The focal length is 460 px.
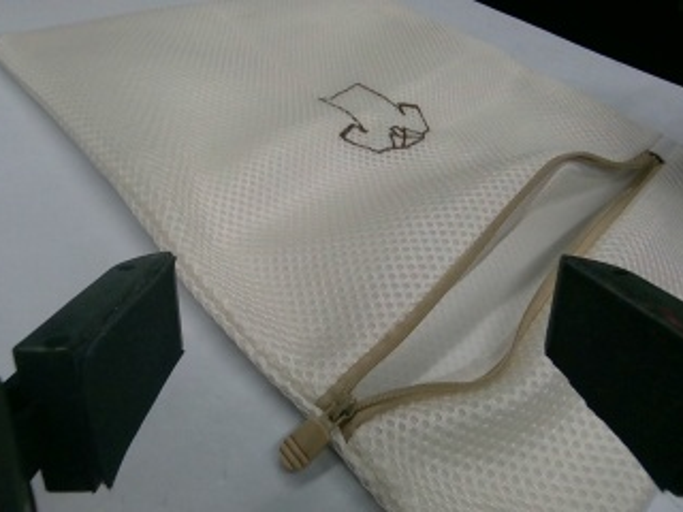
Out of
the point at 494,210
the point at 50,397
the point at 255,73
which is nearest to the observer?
the point at 50,397

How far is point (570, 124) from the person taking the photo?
31.9cm

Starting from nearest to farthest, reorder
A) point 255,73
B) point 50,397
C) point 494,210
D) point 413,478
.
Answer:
point 50,397
point 413,478
point 494,210
point 255,73

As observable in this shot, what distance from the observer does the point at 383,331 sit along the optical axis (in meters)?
0.166

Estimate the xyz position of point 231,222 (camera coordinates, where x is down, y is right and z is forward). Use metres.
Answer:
(-0.014, -0.048, 0.201)

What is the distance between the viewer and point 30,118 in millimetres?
236

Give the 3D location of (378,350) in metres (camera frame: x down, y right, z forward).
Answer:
(0.033, 0.013, 0.163)

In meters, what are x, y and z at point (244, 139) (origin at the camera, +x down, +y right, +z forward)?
(-0.061, -0.051, 0.243)

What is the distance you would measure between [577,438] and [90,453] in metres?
0.151

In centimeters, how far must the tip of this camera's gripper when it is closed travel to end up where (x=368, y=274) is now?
7.3

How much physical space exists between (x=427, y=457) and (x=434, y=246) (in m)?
0.084

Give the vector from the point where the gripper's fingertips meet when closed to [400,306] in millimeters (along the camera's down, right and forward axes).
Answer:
(11, 17, 59)

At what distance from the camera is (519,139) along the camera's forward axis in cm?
29.7

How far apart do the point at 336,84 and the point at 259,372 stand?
0.694ft

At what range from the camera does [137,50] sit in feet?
0.963

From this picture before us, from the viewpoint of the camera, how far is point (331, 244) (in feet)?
0.649

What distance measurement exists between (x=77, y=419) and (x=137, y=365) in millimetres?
15

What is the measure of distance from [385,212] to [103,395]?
163mm

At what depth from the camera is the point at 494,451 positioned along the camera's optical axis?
151 mm

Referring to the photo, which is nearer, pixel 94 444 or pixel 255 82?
pixel 94 444

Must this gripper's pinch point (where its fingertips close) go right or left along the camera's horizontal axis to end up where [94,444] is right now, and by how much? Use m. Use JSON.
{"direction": "left", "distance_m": 0.039}

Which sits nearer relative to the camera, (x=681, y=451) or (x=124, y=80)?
(x=681, y=451)

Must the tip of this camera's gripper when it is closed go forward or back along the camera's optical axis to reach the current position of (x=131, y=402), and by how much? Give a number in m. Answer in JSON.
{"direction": "back", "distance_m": 0.040}

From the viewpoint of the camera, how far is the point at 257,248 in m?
0.193

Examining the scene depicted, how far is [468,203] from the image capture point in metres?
0.212

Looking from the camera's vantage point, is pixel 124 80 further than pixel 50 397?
Yes

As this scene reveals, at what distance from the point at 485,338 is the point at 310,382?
7.0 cm
